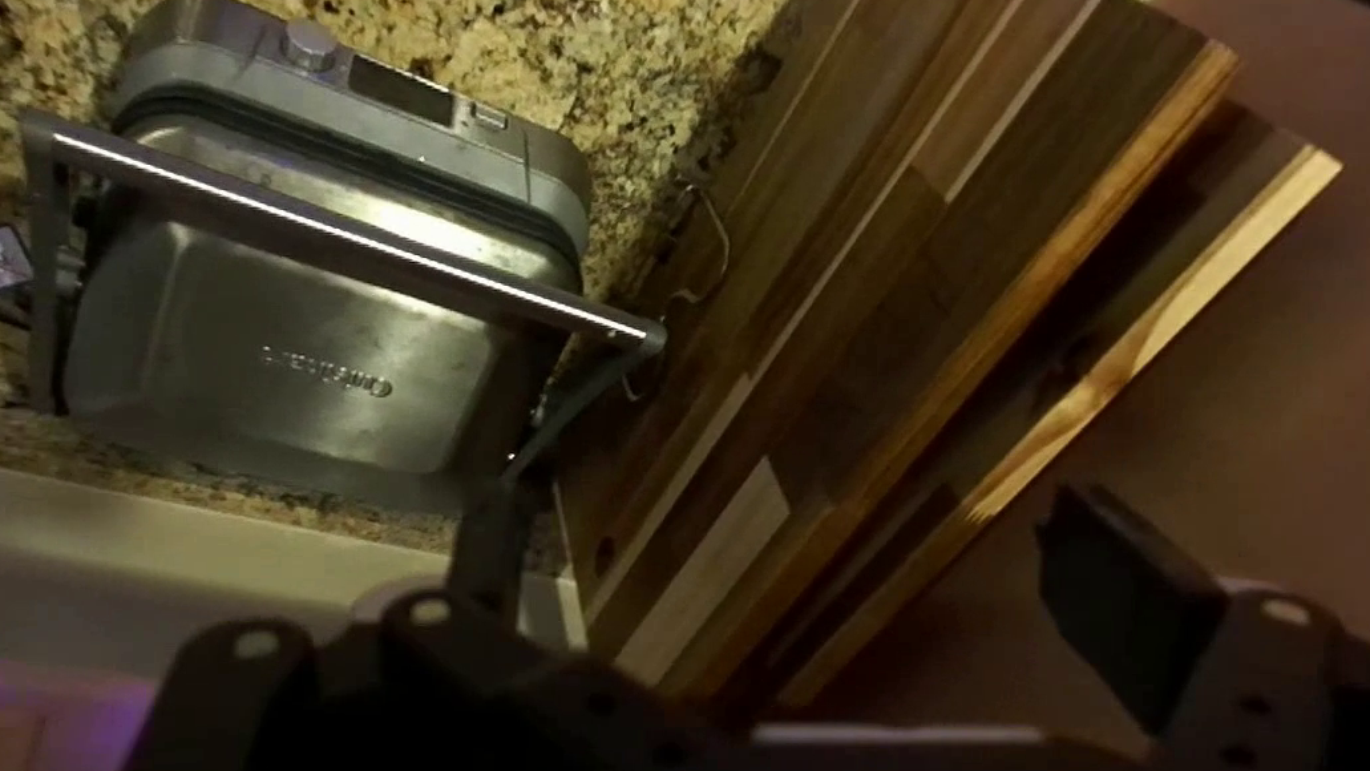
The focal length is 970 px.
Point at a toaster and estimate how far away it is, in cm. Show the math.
Pixel: (308, 238)
Edge pixels: (28, 180), (653, 352)
Size in the image = √((653 - 28)² + (352 - 180)²) = 648 px
Real size ≈ 32.7 cm
Distance from the camera = focal length × real size / size in the image = 970 × 32.7 / 648 = 48.9 cm
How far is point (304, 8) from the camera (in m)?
0.60
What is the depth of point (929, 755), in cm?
9.4
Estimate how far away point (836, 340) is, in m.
0.52
